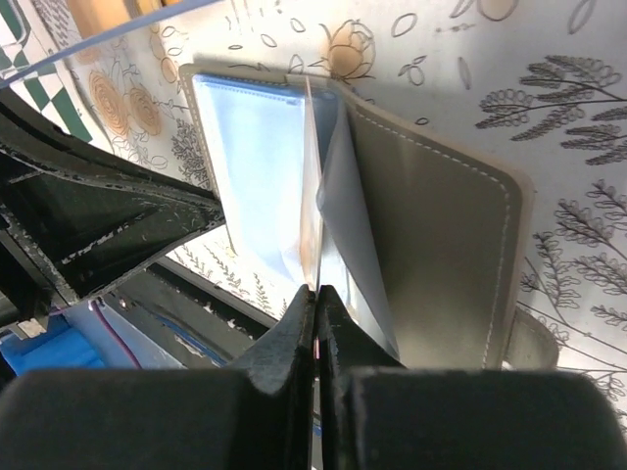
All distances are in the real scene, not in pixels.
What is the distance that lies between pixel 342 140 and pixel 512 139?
54 mm

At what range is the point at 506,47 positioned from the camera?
10.3cm

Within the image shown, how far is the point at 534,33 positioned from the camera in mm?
98

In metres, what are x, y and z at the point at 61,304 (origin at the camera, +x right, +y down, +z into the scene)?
(-0.114, 0.031, 0.191)

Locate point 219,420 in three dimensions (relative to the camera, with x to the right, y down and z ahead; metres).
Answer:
(-0.007, 0.014, 0.032)

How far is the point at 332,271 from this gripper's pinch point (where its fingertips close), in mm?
19

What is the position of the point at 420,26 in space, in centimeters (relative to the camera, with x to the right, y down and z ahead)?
(2.9, -5.6, 11.4)

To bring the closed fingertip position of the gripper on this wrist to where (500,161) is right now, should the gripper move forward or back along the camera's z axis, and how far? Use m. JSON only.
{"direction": "back", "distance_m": 0.031}

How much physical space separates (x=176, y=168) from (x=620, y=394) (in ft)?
0.738

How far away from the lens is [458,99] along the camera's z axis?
0.117 m

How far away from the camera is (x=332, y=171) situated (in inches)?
5.67

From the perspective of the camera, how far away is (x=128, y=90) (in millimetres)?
234

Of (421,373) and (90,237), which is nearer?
(421,373)

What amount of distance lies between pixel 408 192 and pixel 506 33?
5.5cm

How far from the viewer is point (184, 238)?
21.5 cm

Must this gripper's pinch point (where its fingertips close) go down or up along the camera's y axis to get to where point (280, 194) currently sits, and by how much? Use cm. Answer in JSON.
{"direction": "up", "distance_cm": 3.7}

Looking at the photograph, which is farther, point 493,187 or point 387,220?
point 387,220

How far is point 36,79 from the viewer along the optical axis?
0.308 m

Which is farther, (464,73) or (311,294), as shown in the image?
(311,294)

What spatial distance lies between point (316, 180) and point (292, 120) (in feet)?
0.076

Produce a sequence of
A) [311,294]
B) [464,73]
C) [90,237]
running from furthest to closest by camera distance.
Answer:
1. [90,237]
2. [311,294]
3. [464,73]

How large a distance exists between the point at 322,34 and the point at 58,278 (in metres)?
0.148

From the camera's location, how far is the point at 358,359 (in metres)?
0.082

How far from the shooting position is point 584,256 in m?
0.116

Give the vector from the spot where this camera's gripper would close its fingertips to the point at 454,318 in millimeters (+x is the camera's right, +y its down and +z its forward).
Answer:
(50, 11, 4)

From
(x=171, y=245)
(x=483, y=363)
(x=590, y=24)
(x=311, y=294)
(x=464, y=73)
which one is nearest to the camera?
(x=590, y=24)

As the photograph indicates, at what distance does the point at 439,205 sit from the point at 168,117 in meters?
0.153
